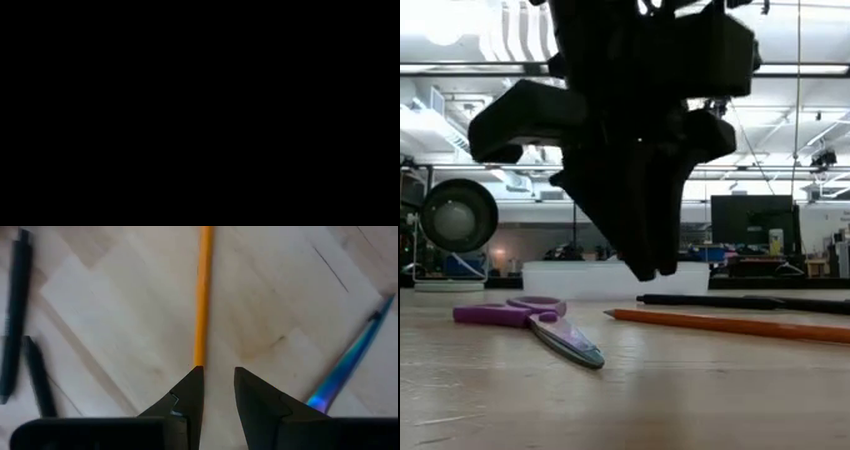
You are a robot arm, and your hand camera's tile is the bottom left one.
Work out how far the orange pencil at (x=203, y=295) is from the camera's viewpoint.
About 5.4 inches.

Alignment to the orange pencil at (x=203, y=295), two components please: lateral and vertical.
Left 0.3 inches, up 1.5 inches.

